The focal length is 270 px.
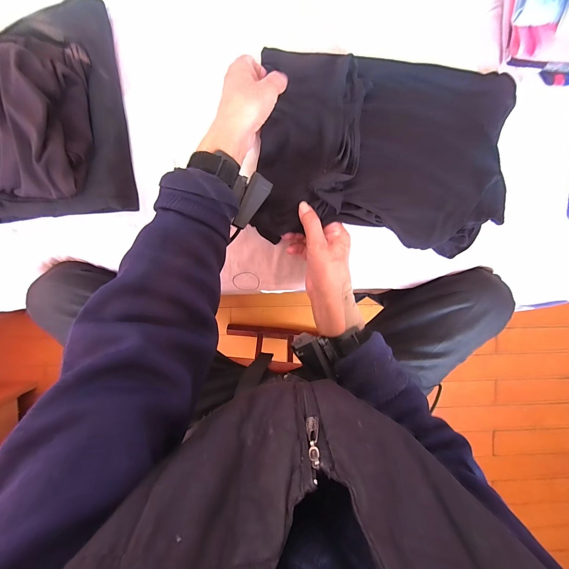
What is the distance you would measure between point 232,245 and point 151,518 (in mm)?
323

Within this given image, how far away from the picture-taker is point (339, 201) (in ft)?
1.17

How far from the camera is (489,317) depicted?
415 mm

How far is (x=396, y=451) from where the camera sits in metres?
0.20

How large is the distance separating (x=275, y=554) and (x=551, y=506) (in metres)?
1.42

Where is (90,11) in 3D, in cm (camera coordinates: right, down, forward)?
(-25.0, -35.2, 35.0)

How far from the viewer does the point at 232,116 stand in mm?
294

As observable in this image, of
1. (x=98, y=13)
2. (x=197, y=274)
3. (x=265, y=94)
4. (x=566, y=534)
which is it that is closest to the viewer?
(x=197, y=274)

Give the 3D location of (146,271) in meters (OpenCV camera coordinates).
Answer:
(-0.123, -0.011, 0.242)

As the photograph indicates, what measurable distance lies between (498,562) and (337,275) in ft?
0.83

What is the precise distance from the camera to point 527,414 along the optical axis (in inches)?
36.52

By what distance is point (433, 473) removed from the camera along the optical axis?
197 mm

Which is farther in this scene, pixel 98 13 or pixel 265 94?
pixel 98 13

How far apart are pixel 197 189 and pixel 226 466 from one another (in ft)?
0.78

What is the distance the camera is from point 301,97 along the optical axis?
36.8cm

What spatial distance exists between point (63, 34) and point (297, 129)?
31.6 cm

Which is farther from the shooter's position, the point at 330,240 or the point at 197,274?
the point at 330,240

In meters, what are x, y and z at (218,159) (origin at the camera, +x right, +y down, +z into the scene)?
(-0.069, -0.131, 0.284)

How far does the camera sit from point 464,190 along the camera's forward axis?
1.283 feet

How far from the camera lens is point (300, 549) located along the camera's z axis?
0.17 m

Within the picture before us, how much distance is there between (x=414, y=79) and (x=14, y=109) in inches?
19.67

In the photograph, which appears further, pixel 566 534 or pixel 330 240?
pixel 566 534

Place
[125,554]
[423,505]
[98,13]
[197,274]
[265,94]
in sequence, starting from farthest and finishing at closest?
[98,13]
[265,94]
[197,274]
[423,505]
[125,554]
